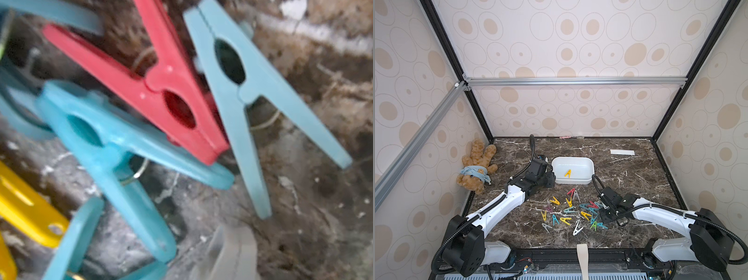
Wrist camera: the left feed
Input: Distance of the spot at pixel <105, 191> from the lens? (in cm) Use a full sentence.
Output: The spot at pixel <105, 191> sits 10.3cm from the camera.
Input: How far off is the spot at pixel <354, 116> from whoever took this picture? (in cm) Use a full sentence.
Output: Relative to the camera, the spot at pixel <354, 116> sits at a depth of 9.6cm.
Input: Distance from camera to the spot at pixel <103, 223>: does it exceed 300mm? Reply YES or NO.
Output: NO
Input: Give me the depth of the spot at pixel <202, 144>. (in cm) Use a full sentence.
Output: The spot at pixel <202, 144> is at a depth of 9.4cm.
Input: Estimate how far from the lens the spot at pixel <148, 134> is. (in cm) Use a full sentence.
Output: Measured from the camera, the spot at pixel <148, 134> is 9.9cm away.
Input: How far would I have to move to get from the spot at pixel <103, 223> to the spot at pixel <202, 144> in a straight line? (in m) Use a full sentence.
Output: Measured in 3D, the distance from the spot at pixel <103, 223> to the spot at pixel <202, 144> is 0.045m.
